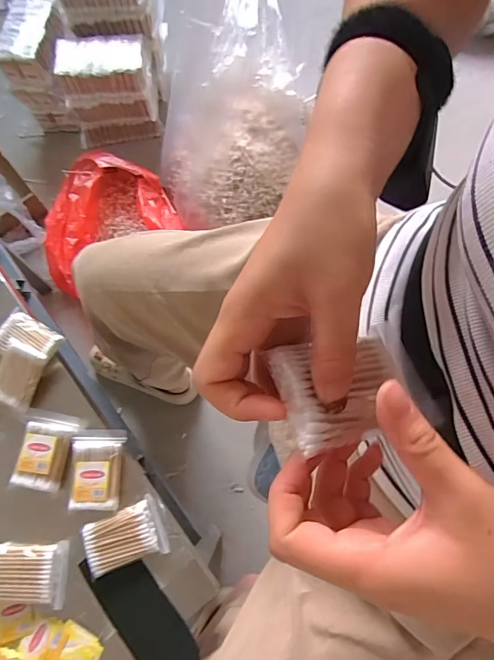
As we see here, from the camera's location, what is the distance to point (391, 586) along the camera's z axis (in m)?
0.17

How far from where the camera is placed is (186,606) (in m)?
0.45

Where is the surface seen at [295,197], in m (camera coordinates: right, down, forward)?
(0.023, -0.062, 0.199)

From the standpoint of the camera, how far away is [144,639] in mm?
449

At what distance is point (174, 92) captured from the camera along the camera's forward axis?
935 mm

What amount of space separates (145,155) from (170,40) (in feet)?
1.05

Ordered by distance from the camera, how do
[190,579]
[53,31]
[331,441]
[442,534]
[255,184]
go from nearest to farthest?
[442,534] → [331,441] → [190,579] → [255,184] → [53,31]

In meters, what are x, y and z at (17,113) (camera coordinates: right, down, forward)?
(-0.638, -0.600, 1.177)

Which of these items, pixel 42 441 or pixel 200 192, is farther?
pixel 200 192

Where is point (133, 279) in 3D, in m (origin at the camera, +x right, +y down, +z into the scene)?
(-0.131, -0.058, 0.487)

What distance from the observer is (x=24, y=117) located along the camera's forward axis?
1.17 meters

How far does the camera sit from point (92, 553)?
17.84 inches

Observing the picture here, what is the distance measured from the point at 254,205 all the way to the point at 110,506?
67.4 centimetres

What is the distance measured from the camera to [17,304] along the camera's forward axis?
56.4 cm

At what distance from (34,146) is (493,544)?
1354 mm

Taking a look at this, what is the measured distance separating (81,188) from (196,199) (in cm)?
28.3

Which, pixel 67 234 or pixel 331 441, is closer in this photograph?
pixel 331 441

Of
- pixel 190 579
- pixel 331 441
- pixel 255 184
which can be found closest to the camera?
pixel 331 441

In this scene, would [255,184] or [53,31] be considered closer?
[255,184]

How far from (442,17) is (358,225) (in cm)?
13.5

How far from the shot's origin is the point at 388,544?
176mm

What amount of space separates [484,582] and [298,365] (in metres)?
0.12

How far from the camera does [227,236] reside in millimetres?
482
